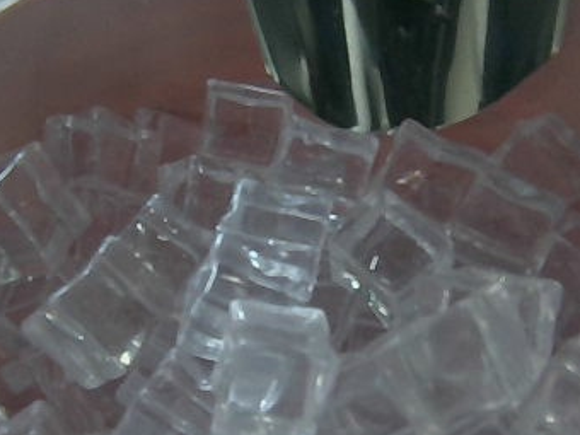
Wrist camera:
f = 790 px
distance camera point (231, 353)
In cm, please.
Roughly 17.7 cm
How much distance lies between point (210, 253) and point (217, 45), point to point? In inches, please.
Roughly 2.5 in
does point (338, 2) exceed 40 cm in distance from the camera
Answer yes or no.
No
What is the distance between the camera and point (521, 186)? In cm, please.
Roughly 21.7 cm
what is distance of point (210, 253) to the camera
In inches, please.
Roughly 8.0 in
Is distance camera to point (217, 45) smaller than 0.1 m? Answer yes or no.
No
